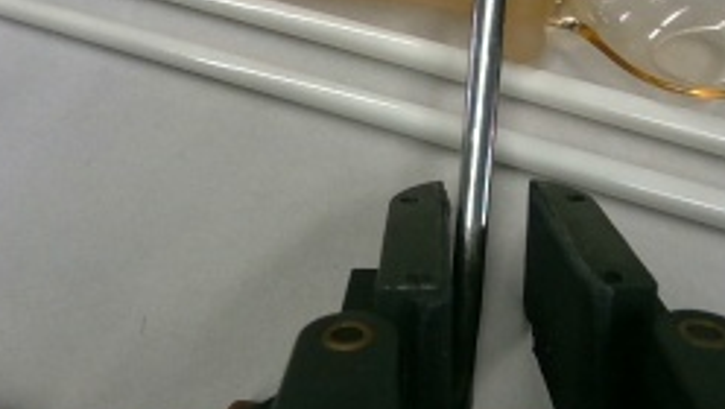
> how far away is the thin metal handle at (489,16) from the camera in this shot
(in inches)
approximately 3.9 in
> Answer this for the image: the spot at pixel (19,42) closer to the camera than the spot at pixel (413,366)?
nope
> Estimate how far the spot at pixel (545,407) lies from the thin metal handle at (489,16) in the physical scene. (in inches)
approximately 2.6 in
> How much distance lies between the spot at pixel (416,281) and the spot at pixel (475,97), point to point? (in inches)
approximately 1.6 in
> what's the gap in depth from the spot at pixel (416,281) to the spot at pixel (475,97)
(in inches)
approximately 1.1 in
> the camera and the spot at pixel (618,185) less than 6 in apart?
yep
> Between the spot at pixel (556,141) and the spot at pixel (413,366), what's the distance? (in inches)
approximately 2.6 in
